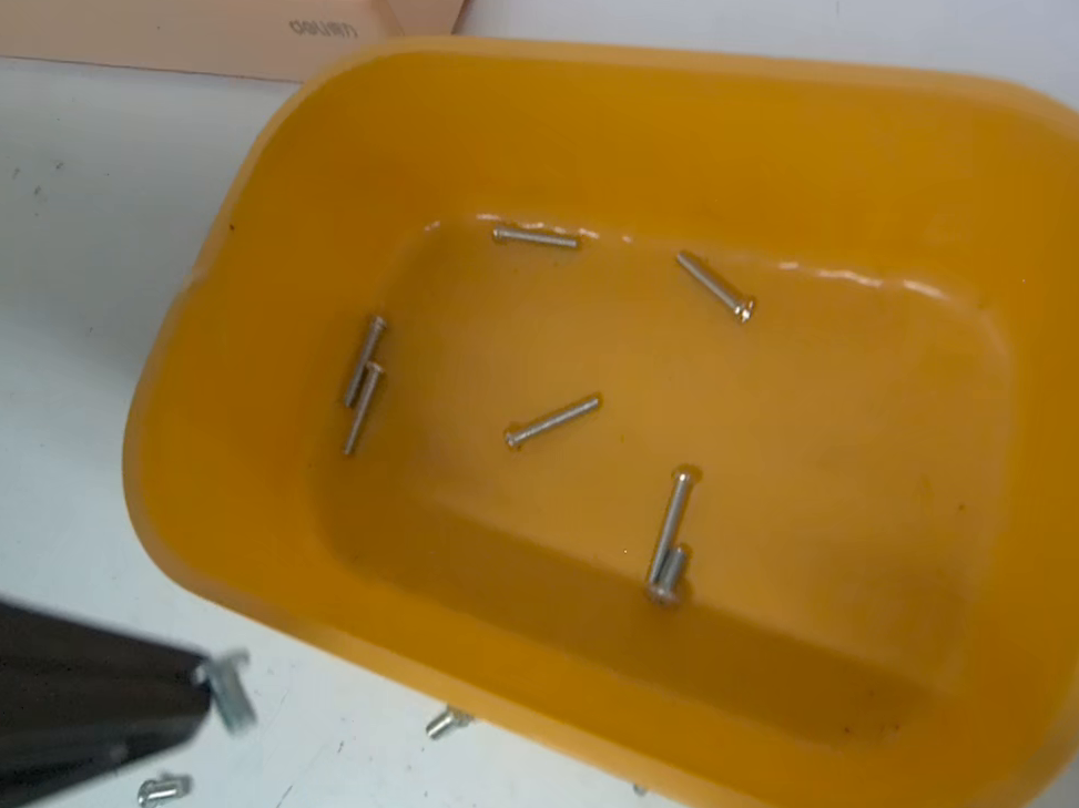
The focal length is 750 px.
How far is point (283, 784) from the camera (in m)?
0.24
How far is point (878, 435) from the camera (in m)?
0.22
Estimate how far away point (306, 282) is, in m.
0.26
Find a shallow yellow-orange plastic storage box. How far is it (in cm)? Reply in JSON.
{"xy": [918, 425], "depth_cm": 21.5}
